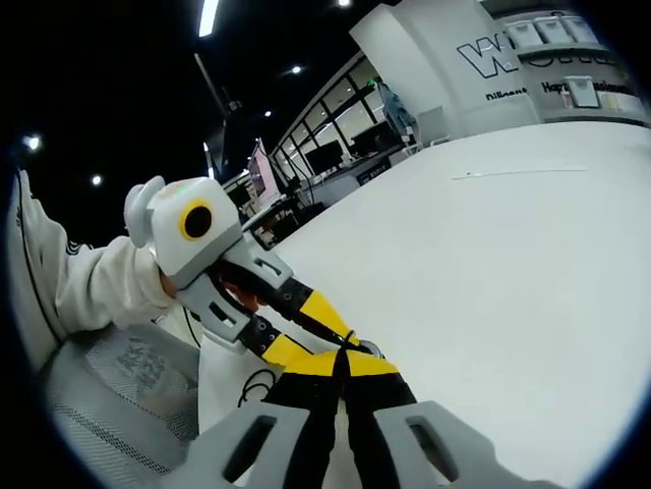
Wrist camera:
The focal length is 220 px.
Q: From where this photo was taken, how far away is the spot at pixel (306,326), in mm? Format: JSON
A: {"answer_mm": 149}
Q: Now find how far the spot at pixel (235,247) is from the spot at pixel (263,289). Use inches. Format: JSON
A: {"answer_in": 1.8}
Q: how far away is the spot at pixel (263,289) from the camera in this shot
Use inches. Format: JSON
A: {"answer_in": 6.1}
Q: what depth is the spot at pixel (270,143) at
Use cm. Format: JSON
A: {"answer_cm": 478.1}
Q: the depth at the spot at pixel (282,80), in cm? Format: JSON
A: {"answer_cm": 277.3}
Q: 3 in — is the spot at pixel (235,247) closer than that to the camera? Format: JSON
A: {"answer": false}
